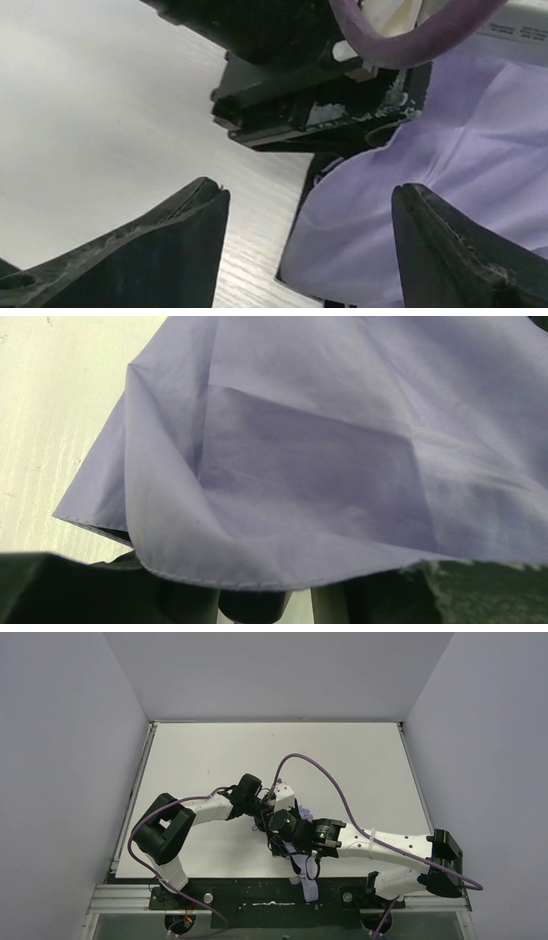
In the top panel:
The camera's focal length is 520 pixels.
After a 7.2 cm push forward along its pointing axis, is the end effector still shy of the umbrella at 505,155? no
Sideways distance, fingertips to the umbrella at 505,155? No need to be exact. right by 7 cm
